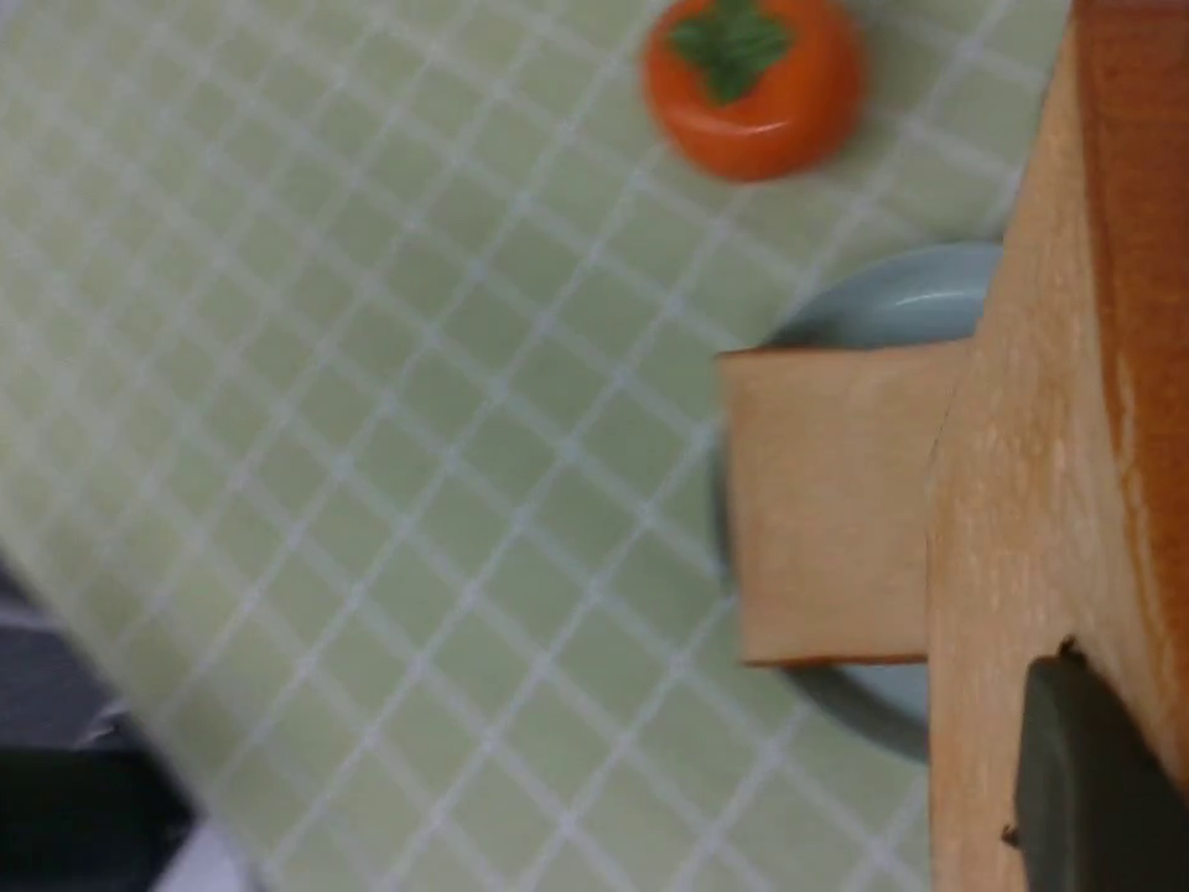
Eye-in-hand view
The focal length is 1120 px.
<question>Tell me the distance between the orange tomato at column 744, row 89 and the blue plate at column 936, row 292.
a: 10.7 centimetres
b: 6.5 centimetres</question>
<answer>a</answer>
